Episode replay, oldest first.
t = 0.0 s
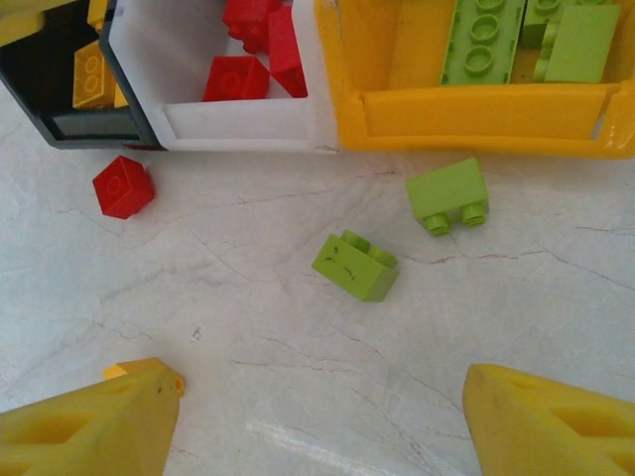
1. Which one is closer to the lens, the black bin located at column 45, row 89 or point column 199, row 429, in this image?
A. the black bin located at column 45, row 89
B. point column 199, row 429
B.
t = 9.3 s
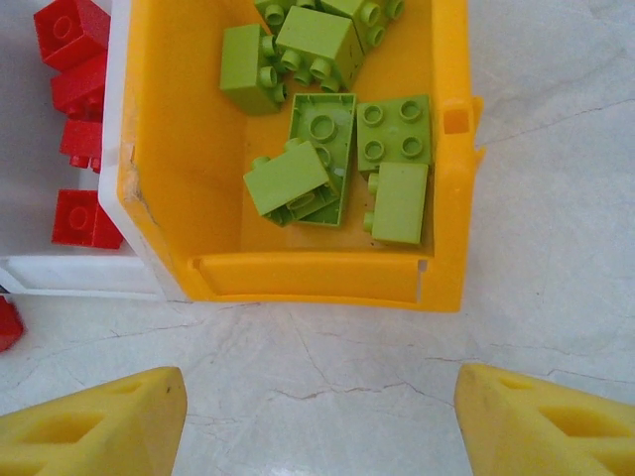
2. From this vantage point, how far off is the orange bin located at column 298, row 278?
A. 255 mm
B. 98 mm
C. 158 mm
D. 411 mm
C.
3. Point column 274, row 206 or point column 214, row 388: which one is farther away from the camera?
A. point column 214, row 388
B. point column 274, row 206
A.
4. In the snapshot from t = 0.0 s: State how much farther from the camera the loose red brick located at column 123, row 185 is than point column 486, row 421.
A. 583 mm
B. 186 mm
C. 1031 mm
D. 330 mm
B.
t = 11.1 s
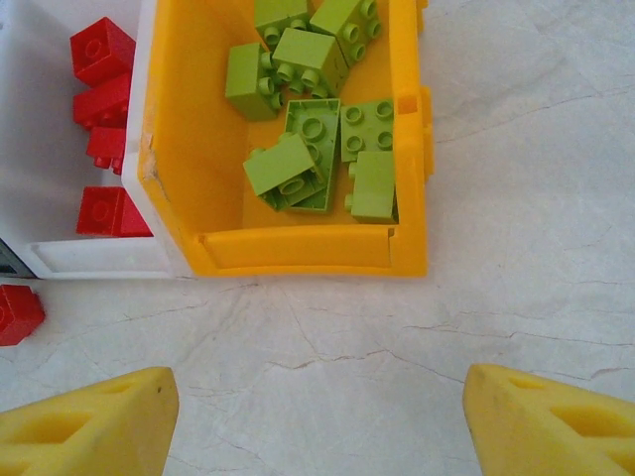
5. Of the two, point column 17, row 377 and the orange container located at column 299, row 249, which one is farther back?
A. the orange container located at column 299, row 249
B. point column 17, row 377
B.
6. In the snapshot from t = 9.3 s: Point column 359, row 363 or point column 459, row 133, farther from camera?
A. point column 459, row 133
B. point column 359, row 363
B.
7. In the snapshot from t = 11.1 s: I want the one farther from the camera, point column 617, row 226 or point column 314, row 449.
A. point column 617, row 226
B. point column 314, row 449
B.
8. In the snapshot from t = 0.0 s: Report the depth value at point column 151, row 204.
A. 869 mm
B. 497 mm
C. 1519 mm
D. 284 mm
D.
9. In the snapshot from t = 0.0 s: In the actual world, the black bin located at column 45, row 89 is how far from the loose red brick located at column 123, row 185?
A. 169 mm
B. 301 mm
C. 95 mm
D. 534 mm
C.
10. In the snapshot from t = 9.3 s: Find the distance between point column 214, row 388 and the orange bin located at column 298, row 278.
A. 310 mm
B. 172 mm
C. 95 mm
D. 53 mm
C.
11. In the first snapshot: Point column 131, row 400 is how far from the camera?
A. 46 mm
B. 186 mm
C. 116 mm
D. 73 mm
D.
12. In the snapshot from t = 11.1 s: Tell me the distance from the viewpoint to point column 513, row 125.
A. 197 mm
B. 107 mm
A.
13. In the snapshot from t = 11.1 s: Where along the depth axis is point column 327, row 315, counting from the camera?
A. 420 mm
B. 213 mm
B.
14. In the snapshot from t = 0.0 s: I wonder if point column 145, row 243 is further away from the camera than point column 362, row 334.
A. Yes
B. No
A.
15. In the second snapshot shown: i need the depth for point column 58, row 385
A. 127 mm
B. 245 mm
B.
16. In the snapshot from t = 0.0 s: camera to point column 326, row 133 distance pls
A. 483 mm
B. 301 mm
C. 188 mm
C.
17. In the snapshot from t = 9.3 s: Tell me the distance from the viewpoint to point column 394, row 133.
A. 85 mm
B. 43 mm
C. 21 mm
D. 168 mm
D.
